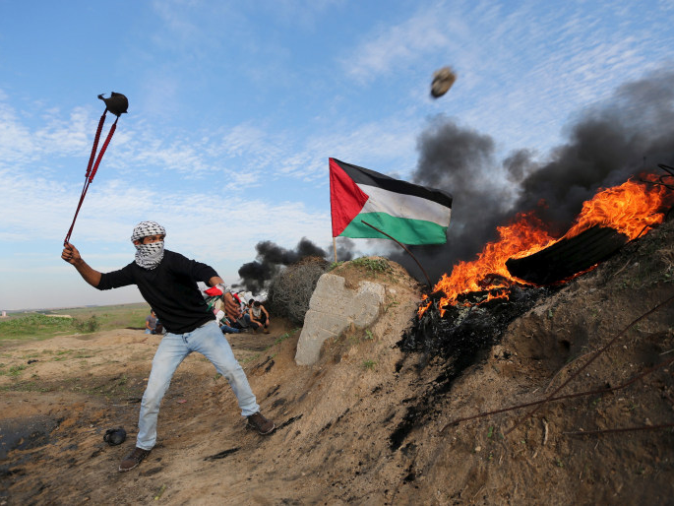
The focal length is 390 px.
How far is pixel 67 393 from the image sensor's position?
835cm

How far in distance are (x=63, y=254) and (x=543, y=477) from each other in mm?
5079

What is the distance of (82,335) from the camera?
15.1 metres

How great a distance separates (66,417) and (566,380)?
7.70 m

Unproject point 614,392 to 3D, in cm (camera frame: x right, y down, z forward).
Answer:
(190, 95, 263)

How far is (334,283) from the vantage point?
6938 mm

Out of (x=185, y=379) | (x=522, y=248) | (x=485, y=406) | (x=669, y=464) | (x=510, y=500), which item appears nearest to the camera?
(x=669, y=464)

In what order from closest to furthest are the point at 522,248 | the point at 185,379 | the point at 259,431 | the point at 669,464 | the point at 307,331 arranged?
the point at 669,464, the point at 259,431, the point at 522,248, the point at 307,331, the point at 185,379

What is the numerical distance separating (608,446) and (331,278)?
16.4 feet

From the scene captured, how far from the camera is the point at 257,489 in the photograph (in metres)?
3.69

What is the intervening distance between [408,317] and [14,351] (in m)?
12.9

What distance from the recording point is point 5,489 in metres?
4.46

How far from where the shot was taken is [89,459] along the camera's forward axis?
5.05 meters

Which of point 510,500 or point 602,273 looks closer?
point 510,500

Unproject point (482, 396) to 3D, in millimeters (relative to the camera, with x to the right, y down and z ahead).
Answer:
(1343, 1318, 3587)

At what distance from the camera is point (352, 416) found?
4.60m

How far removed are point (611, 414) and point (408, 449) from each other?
1.71 m

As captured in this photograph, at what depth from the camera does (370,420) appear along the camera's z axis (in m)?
4.37

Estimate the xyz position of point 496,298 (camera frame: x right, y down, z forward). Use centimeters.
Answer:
(203, 58, 495)

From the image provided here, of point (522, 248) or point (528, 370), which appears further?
point (522, 248)

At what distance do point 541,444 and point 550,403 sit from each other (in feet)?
1.09

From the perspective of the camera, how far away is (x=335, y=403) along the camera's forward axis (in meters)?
5.04

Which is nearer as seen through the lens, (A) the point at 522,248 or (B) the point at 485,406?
(B) the point at 485,406
